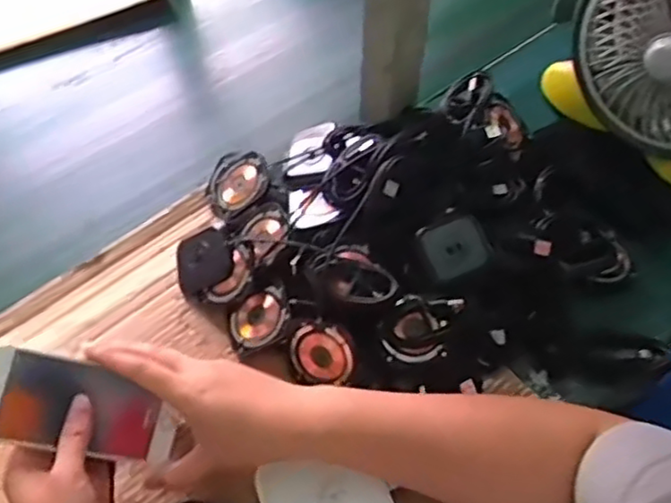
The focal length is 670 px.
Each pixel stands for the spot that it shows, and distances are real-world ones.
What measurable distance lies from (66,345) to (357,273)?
26.1 cm

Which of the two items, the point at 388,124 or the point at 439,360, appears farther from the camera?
the point at 388,124

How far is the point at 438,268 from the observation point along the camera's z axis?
554 millimetres

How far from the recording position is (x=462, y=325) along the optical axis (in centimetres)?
54.9

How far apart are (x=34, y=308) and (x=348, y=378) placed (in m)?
0.286

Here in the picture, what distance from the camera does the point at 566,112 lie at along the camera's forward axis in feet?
2.430

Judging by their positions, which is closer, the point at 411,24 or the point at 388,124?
the point at 411,24

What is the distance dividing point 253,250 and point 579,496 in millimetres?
317

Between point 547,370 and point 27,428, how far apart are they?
1.335 feet

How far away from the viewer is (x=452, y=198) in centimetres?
58.4

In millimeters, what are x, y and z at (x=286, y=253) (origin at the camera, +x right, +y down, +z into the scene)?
(-42, 2, 572)

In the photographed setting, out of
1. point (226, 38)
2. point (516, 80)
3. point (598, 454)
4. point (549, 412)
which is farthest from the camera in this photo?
point (226, 38)

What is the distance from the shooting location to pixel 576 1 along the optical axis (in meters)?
0.681

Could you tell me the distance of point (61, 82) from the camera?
0.773m

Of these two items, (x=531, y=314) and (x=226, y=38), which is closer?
(x=531, y=314)

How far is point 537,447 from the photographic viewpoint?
465 mm

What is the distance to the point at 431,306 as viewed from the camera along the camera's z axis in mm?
544

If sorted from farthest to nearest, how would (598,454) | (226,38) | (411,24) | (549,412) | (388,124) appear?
1. (226,38)
2. (388,124)
3. (411,24)
4. (549,412)
5. (598,454)

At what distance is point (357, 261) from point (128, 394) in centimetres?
20.6

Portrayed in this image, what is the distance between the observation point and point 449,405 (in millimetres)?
494

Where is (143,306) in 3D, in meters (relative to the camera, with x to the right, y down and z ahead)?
(-0.170, 0.049, 0.594)

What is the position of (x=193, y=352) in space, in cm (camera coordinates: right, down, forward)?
(-12.2, 8.6, 57.2)
